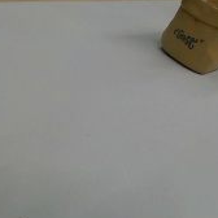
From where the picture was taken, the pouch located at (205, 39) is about 12 in away.
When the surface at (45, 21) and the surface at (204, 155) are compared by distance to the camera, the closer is the surface at (204, 155).
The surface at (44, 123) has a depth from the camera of 8 in.
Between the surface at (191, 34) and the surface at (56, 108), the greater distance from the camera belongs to the surface at (191, 34).
